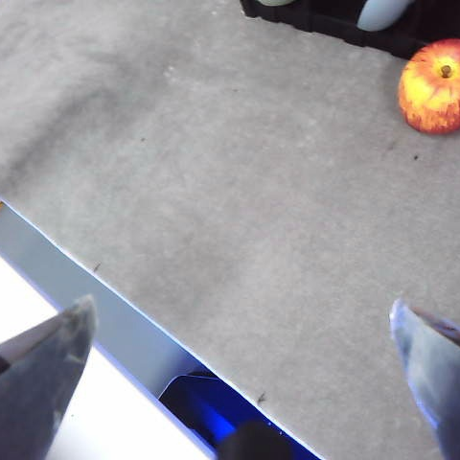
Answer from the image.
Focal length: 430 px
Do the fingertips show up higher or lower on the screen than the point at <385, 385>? In the image, the fingertips appear higher than the point at <385, 385>.
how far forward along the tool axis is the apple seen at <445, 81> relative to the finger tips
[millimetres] The apple seen at <445, 81> is 243 mm ahead.
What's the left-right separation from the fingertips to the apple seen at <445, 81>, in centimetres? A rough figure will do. Just about 16 cm to the right.
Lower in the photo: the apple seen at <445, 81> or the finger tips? In the photo, the finger tips appear lower than the apple seen at <445, 81>.
